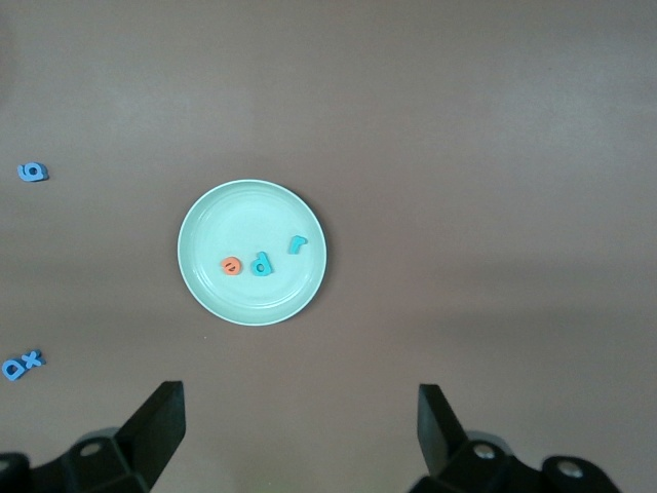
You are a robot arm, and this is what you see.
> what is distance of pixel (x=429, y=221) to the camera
The z-distance from the camera to pixel (x=429, y=221) is 537 millimetres.
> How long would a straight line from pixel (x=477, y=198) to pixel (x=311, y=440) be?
The 3D distance between pixel (x=477, y=198) and pixel (x=311, y=440) comes to 432 millimetres.
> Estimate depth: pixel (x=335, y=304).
In camera coordinates, pixel (x=335, y=304) has a depth of 563 millimetres.
